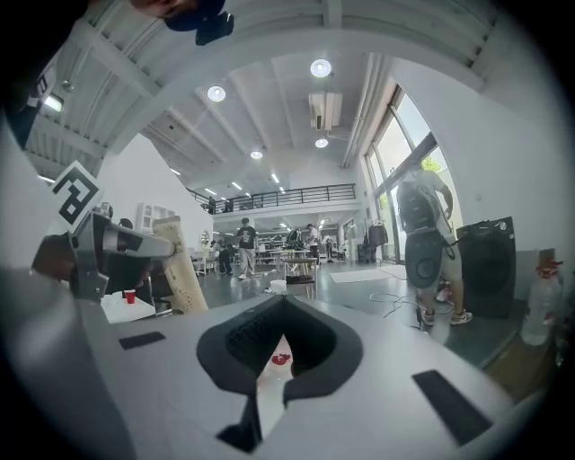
more remote of point 278,268 and point 175,208 = point 175,208
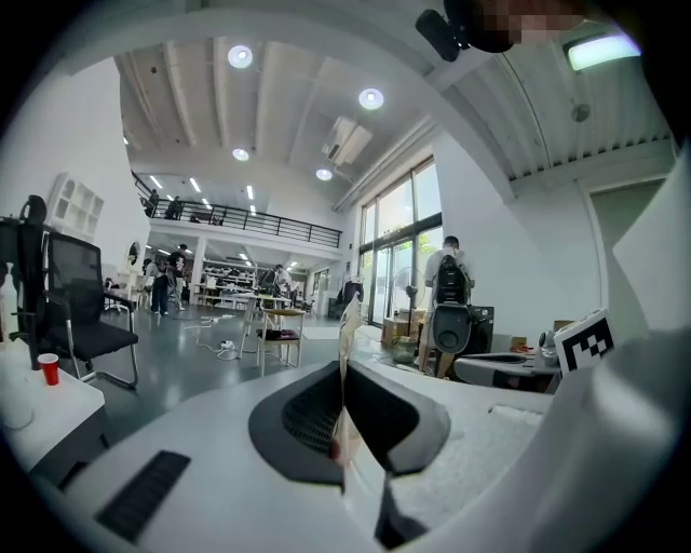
more remote of point 455,179 and point 320,230 = point 320,230
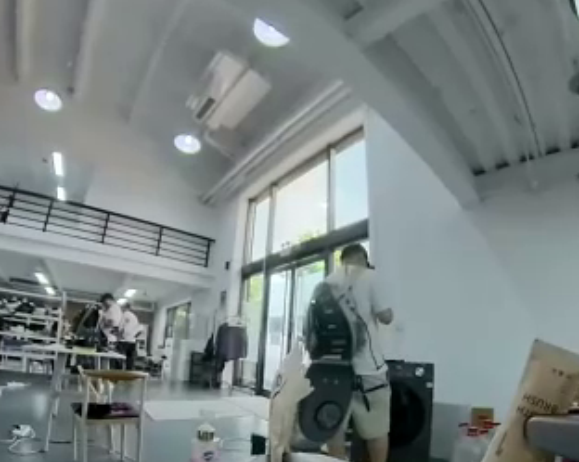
more remote of point 214,288 and point 431,301 = point 214,288
